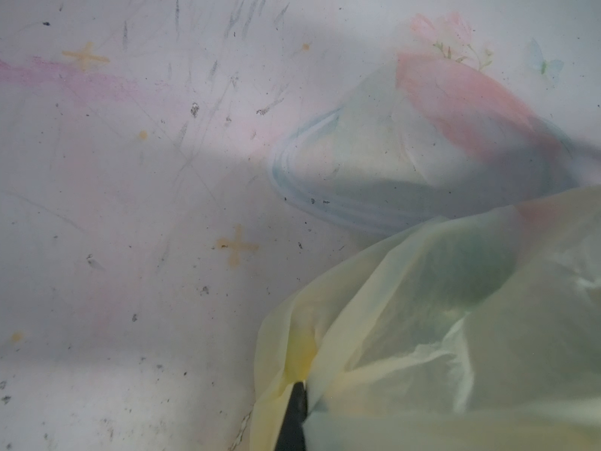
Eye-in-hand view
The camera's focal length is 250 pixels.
> Work out how far point (152, 357) is from the camera's viewpoint. No need to be exact. Reply in plain English.
Roughly 13 centimetres.
> Tell me the distance between point (478, 145) and point (425, 58). No need to be exact. Reply in plain English.
Roughly 8 centimetres in a straight line.
> Nearer to camera: point (305, 247), or point (335, 57)? Reply in plain English.
Point (305, 247).
> Which is further into the scene, point (94, 32) or point (425, 58)? Reply in plain English.
Point (425, 58) is the more distant one.
> What's the z-distance of point (478, 145) from the camera? No need to be exact. Reply in plain English.
Roughly 21 centimetres.
> Is point (563, 190) at less than 50 centimetres from the camera? Answer yes or no.
yes
